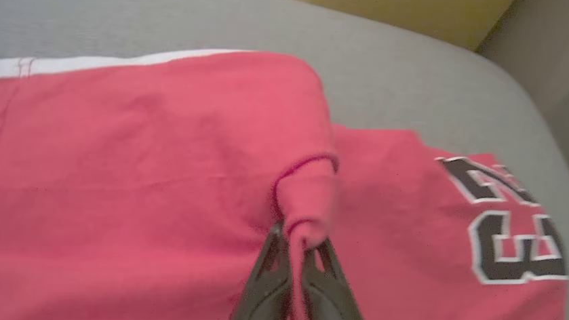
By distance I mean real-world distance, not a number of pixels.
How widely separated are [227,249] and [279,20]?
277mm

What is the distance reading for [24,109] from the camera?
0.698ft

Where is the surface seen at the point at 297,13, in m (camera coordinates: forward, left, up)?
(0.383, -0.014, 0.158)

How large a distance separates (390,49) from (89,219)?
1.123ft

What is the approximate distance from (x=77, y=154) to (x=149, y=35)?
0.144 m

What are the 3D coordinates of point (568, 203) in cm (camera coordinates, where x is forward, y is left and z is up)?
(29.8, -26.6, -3.9)

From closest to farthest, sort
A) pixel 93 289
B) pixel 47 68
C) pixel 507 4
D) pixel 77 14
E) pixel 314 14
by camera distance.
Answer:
pixel 93 289 < pixel 47 68 < pixel 77 14 < pixel 314 14 < pixel 507 4

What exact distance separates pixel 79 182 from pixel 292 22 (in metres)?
0.270

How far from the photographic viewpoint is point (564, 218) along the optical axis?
28.5cm

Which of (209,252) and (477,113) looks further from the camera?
(477,113)

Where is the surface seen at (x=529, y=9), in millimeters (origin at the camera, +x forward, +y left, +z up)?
(467, -335, 206)

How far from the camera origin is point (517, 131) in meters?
0.350

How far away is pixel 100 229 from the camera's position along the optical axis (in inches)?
6.81

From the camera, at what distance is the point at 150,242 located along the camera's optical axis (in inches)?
6.64

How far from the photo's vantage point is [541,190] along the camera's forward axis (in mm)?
301

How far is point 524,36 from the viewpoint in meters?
0.471

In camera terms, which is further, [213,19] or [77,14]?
[213,19]

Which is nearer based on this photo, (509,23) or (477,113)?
(477,113)

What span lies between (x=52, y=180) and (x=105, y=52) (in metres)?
0.125

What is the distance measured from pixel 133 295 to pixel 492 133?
1.148 ft

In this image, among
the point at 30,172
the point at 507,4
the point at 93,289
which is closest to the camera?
the point at 93,289

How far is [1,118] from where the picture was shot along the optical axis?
0.693 ft

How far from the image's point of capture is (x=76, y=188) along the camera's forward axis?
18.3 centimetres
